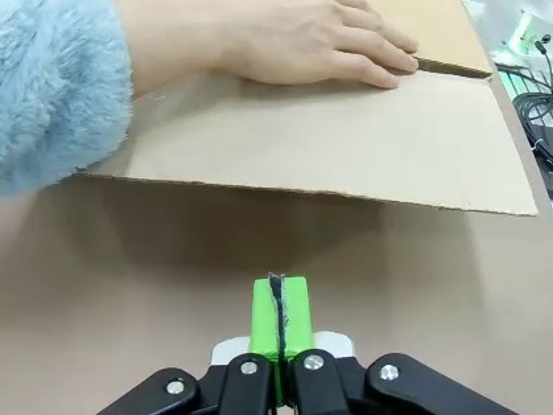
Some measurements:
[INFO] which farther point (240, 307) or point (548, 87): point (548, 87)
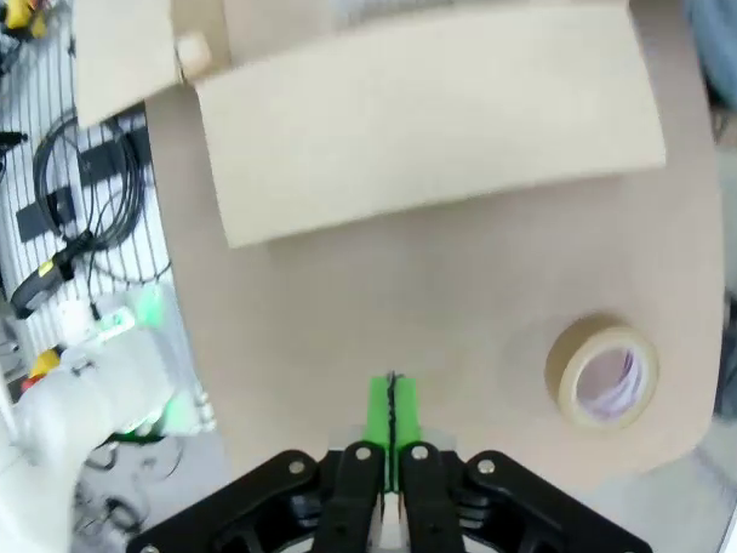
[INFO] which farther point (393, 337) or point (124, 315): point (124, 315)
